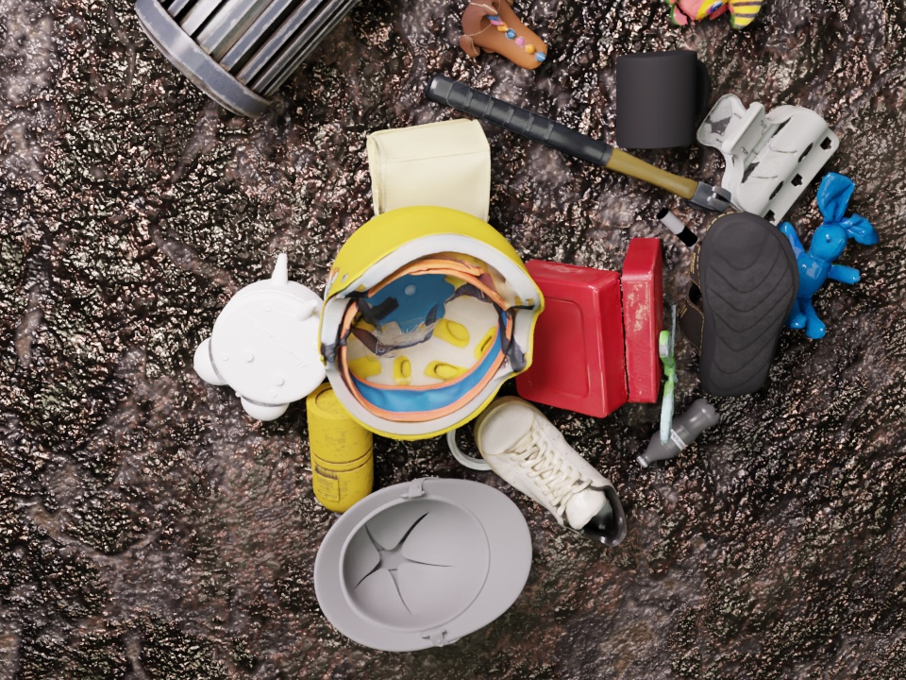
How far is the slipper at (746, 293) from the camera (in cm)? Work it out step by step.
Opposite edges: (757, 215), (712, 395)
Actual size parallel to the image plane: about 20.5 cm
Size in the image = sqrt((757 - 712)^2 + (395 - 215)^2) = 186 px
Focal length: about 870 px
Distance from the camera = focal length * actual size / size in the image = 870 * 20.5 / 186 = 95.9 cm
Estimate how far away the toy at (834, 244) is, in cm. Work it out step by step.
Opposite edges: (833, 172), (812, 338)
Actual size parallel to the image plane: about 18.8 cm
Size in the image = sqrt((833 - 812)^2 + (338 - 172)^2) = 167 px
Distance from the camera = focal length * actual size / size in the image = 870 * 18.8 / 167 = 97.9 cm
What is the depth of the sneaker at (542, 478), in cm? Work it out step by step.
Opposite edges: (485, 410), (618, 543)
Actual size parallel to the image plane: about 21.6 cm
Size in the image = sqrt((618 - 485)^2 + (543 - 410)^2) = 188 px
Distance from the camera = focal length * actual size / size in the image = 870 * 21.6 / 188 = 100.0 cm
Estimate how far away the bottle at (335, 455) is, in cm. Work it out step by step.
Opposite edges: (328, 383), (339, 513)
Actual size parallel to the image plane: about 14.4 cm
Size in the image = sqrt((339 - 328)^2 + (513 - 383)^2) = 130 px
Distance from the camera = focal length * actual size / size in the image = 870 * 14.4 / 130 = 96.4 cm
